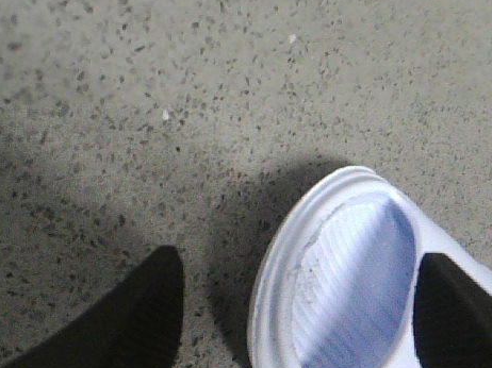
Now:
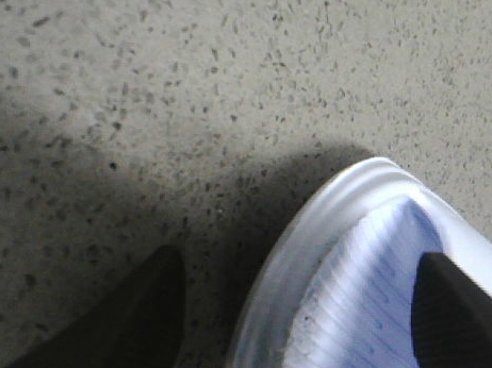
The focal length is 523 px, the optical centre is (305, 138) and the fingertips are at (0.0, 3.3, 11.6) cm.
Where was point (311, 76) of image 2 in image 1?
[315, 104]
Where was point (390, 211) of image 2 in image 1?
[372, 203]
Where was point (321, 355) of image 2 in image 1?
[321, 311]
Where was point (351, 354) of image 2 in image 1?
[346, 312]
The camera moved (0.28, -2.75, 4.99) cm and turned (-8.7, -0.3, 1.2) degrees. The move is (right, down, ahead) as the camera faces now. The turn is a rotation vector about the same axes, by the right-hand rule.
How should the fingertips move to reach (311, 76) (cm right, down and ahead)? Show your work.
Match in image 1: (315, 104)
Lens distortion: small
Without the rotation = (315, 104) rotated by (8.7, 0.3, -1.2) degrees = (316, 23)
Shift in y = 23 - 76 = -53 px
Pixels from centre = 23 - 138 = -115 px
Depth = (focal length * move down - pixels from centre * move ahead) / shift = (523 * (-2.75) - (-115) * 4.99) / (-53) = (-1438.25 - (-573.85)) / (-53) = -864.4 / (-53) = 16.3 cm
Right of the camera = (x - centre x) * depth / focal length = (311 - 305) * 16.3 / 523 = 0.2 cm
Down from the camera = (y - centre y) * depth / focal length = (76 - 138) * 16.3 / 523 = -1.9 cm
From the fingertips = (right, down, depth) - fingertips = (0.2, -1.9, 16.3) - (0.0, 3.3, 11.6) = (0.2, -5.2, 4.7) cm
Between the fingers? no
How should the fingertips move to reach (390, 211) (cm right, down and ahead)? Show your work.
Match in image 1: (372, 203)
Lens distortion: small
Without the rotation = (372, 203) rotated by (8.7, 0.3, -1.2) degrees = (375, 122)
Shift in y = 122 - 211 = -89 px
Pixels from centre = 122 - 138 = -16 px
Depth = (focal length * move down - pixels from centre * move ahead) / shift = (523 * (-2.75) - (-16) * 4.99) / (-89) = (-1438.25 - (-79.84)) / (-89) = -1358.41 / (-89) = 15.3 cm
Right of the camera = (x - centre x) * depth / focal length = (390 - 305) * 15.3 / 523 = 2.5 cm
Down from the camera = (y - centre y) * depth / focal length = (211 - 138) * 15.3 / 523 = 2.1 cm
From the fingertips = (right, down, depth) - fingertips = (2.5, 2.1, 15.3) - (0.0, 3.3, 11.6) = (2.5, -1.2, 3.7) cm
Between the fingers? no
